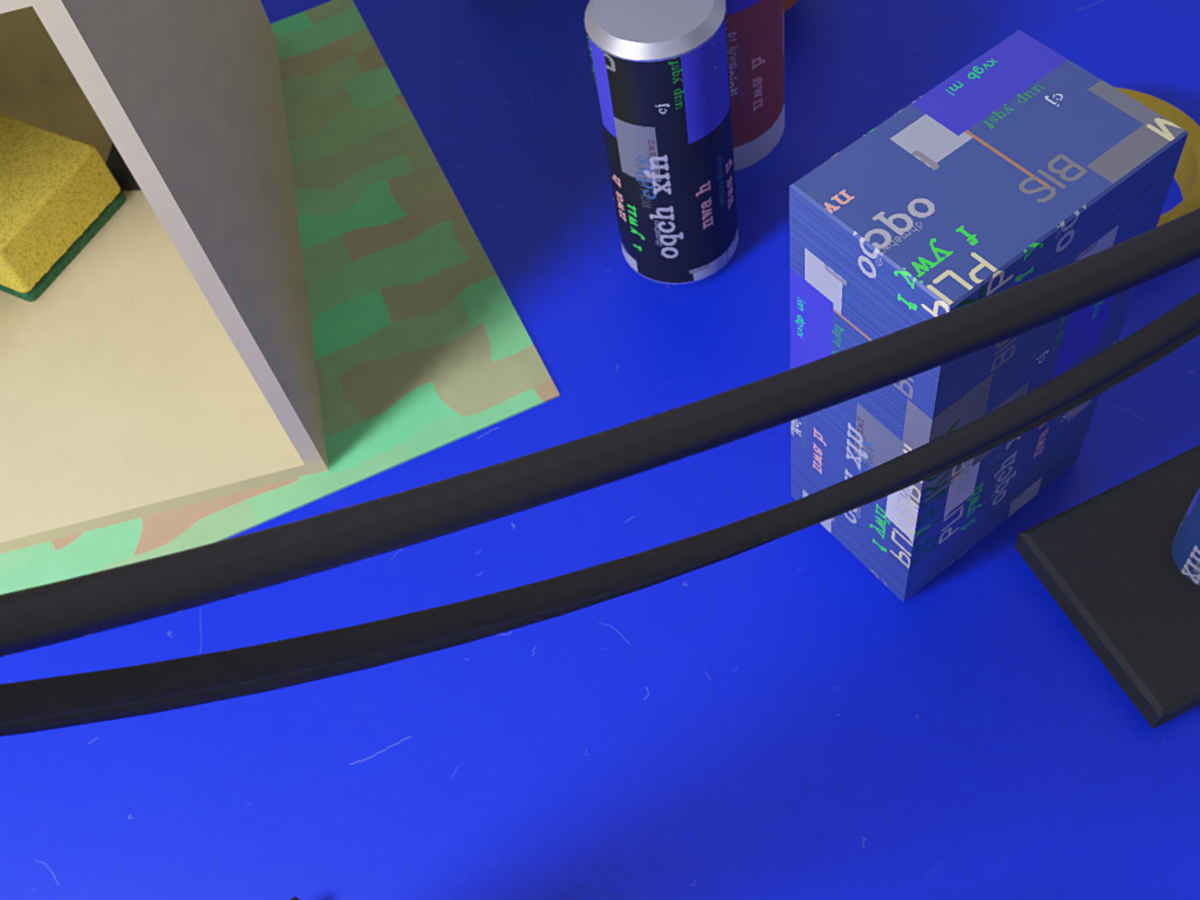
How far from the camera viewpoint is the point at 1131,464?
50.1cm

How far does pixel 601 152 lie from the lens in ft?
2.07

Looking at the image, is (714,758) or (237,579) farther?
(714,758)

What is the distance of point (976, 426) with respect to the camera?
0.992ft

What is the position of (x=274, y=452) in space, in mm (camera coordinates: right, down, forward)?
(-137, 1, 545)

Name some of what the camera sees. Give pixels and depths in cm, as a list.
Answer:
- box (949, 240): 34.9 cm

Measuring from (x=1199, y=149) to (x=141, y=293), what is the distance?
47.8 centimetres

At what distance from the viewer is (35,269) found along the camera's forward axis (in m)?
0.60

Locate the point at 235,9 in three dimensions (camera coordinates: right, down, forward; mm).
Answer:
(-171, -207, 606)

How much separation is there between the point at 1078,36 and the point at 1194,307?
0.38 m

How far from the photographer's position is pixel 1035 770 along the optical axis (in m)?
0.44

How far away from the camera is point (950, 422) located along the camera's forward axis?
0.39 metres

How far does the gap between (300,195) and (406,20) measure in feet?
0.44

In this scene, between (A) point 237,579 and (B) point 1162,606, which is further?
(B) point 1162,606

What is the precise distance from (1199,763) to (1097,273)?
0.24 metres

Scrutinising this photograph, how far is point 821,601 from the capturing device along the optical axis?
0.49 metres

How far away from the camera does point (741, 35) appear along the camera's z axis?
549 millimetres

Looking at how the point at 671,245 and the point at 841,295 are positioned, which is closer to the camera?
the point at 841,295
